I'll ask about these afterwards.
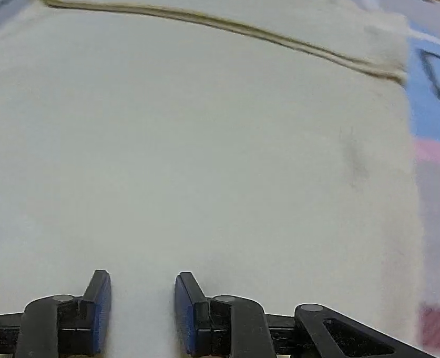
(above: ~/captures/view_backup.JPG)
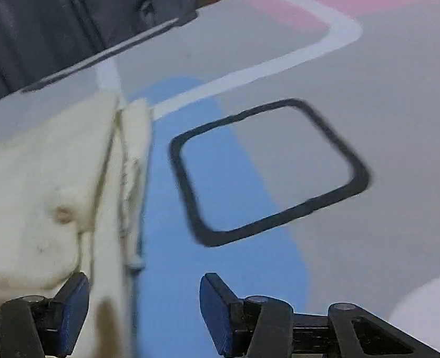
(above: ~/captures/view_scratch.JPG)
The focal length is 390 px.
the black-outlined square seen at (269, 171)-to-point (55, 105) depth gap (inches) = 6.5
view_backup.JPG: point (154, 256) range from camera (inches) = 6.5
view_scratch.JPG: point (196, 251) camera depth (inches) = 8.0
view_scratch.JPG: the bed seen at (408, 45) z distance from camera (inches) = 11.1
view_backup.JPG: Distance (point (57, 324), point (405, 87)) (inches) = 12.3
